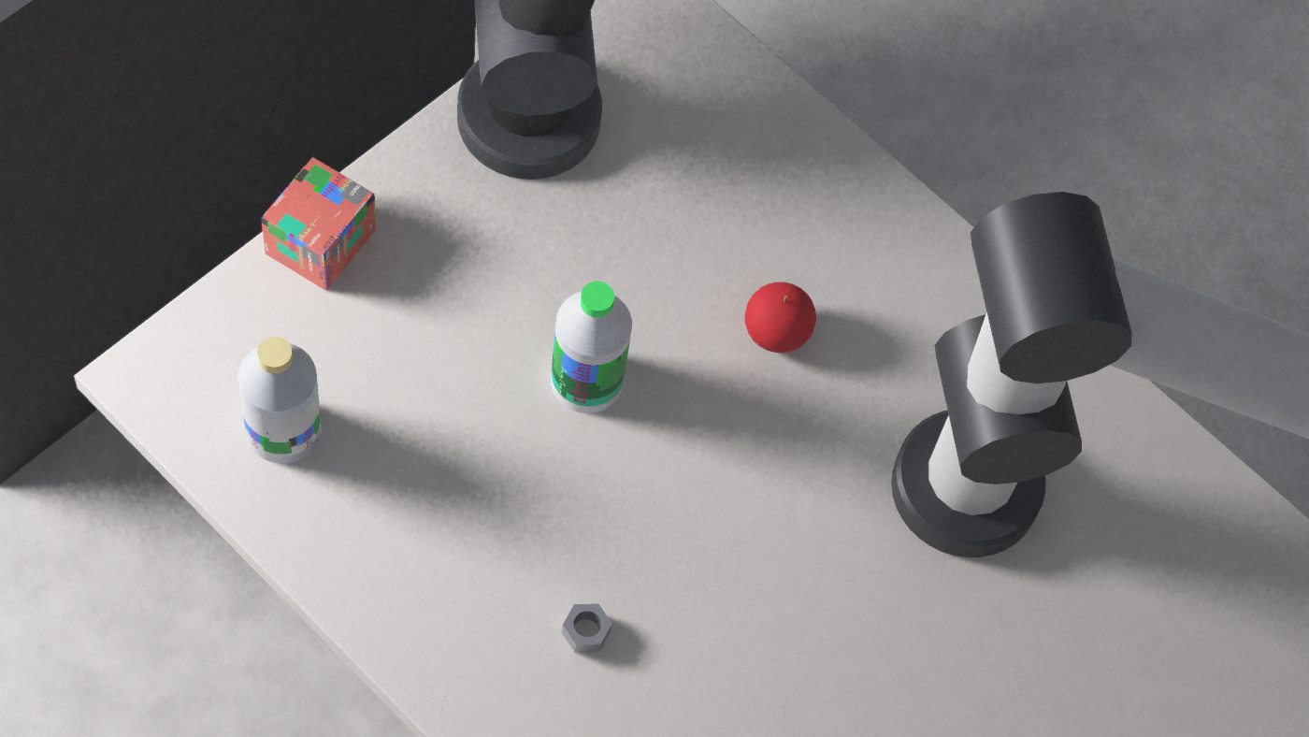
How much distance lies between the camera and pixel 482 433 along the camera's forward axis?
7.756ft

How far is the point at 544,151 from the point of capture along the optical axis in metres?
2.47

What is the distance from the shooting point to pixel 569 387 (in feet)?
7.69

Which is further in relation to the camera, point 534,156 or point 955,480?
point 534,156

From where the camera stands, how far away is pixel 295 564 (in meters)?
2.29

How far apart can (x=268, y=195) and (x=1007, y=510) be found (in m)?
1.08

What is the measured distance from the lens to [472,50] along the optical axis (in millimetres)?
3146

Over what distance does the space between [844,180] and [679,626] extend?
1.665 feet

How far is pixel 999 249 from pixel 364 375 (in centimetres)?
67.2

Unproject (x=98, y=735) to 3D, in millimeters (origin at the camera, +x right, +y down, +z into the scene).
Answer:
(-632, 417, 2879)

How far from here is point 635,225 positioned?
2479mm

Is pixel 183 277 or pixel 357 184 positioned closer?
pixel 357 184

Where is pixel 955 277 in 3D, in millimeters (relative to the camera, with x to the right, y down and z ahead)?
(295, -89, 2482)

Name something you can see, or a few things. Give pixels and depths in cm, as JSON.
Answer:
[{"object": "nut", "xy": [590, 614], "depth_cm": 227.8}, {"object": "bottle", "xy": [590, 349], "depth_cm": 227.5}]

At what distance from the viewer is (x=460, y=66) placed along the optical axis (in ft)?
10.35

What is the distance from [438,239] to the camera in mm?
2454

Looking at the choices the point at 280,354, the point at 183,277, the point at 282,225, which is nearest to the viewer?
the point at 280,354

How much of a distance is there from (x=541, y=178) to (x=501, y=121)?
6.9 centimetres
